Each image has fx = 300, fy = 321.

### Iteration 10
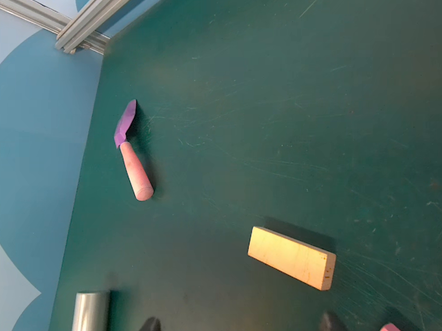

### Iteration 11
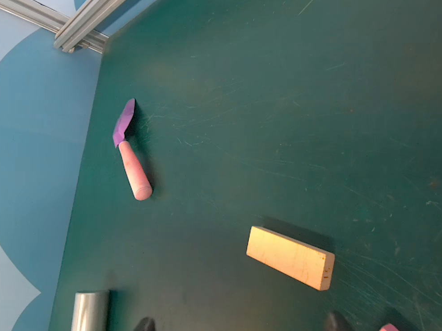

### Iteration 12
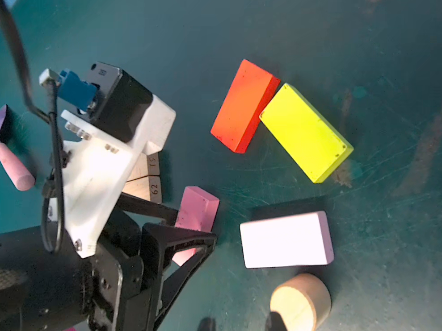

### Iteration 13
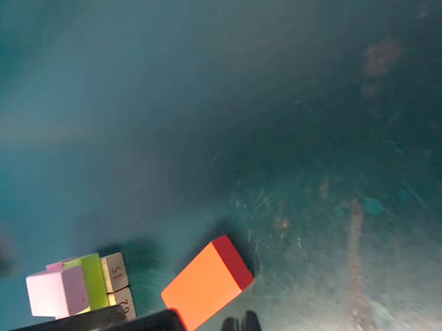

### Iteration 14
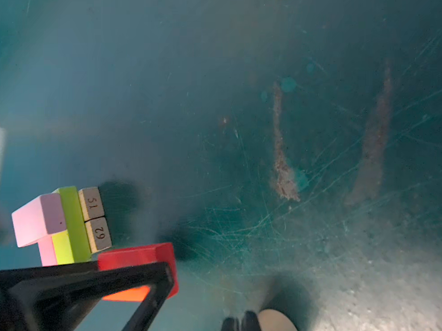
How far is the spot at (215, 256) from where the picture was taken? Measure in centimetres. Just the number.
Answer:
19.0
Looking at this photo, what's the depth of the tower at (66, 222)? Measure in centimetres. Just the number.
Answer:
24.5
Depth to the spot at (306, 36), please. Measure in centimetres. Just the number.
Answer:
14.5
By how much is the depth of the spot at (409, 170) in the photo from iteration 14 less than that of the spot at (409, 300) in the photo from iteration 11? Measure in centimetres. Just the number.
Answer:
6.2
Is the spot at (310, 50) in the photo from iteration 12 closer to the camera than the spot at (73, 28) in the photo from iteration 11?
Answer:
yes
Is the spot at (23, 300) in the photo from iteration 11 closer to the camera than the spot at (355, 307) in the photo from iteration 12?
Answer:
no
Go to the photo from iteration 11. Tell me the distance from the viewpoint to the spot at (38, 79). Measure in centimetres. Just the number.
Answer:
67.2
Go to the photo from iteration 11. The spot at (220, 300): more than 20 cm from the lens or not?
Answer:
yes
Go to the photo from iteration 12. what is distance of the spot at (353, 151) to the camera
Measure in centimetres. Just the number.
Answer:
18.6
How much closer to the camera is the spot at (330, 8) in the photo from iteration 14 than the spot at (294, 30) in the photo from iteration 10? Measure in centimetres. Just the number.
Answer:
16.0
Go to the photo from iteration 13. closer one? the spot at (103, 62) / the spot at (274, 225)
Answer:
spot at (274, 225)
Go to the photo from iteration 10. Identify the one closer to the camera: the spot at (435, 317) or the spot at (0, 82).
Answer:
spot at (435, 317)
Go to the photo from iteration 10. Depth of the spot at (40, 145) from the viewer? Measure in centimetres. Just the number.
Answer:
67.4
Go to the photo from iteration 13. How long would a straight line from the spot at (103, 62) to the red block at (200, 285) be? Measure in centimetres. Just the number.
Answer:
17.5
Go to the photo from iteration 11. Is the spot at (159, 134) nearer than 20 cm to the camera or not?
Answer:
no
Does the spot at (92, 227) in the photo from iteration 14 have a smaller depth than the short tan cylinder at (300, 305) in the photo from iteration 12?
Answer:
no
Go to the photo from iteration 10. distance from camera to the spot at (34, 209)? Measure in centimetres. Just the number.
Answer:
67.0
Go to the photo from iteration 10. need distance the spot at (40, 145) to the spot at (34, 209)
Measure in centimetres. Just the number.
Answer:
13.2
